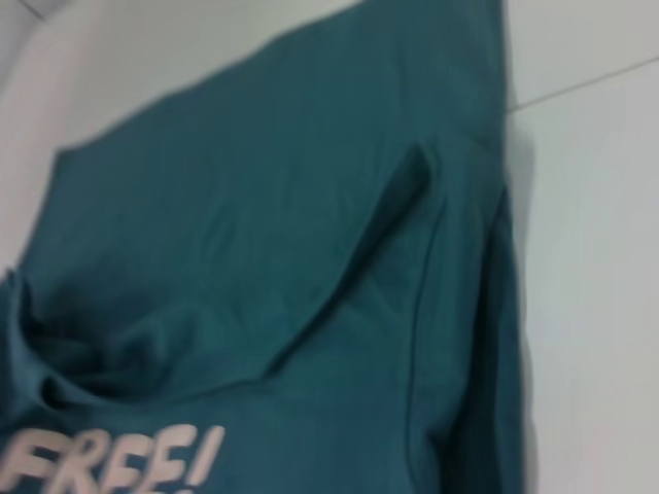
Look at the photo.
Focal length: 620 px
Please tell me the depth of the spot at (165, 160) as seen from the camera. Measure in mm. around 579 mm
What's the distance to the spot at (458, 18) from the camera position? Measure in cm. around 43.6 cm
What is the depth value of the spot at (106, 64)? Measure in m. around 0.804 m
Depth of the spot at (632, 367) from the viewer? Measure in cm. around 25.9 cm
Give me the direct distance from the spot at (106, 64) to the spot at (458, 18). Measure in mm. around 533 mm
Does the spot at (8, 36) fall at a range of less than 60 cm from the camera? nope
